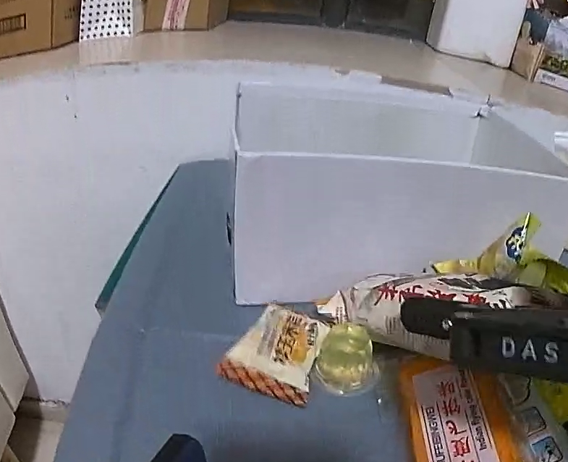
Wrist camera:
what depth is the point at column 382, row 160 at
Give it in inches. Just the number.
10.9
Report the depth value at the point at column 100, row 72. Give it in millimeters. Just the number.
506
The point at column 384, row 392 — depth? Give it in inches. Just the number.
10.4
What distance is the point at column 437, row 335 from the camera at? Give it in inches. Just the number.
7.7
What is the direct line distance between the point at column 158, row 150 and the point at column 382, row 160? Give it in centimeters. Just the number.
36.5
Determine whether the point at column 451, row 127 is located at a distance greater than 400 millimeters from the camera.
yes
